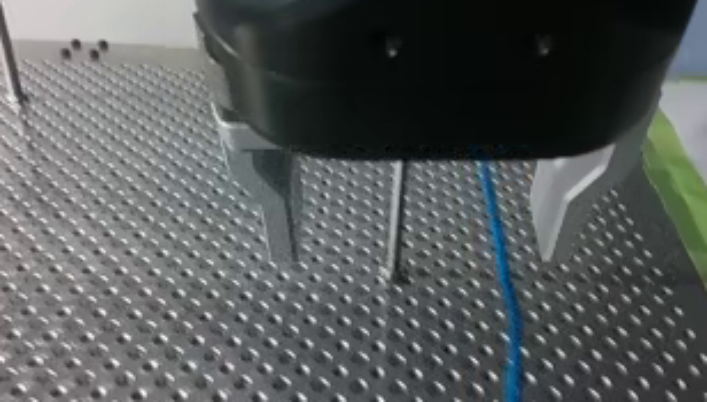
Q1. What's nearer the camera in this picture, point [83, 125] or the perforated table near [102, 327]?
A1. The perforated table near [102, 327] is closer.

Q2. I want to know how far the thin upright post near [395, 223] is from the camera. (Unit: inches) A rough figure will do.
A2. 17 in from the camera.

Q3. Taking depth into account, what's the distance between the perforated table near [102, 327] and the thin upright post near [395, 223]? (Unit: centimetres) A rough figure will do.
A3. Around 18 cm, point to point.

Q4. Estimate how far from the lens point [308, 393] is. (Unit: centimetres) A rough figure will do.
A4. About 35 cm from the camera.

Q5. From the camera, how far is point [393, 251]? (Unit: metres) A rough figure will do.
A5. Its depth is about 0.43 m.

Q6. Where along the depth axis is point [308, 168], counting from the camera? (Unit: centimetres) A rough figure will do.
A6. I'd say 55 cm.

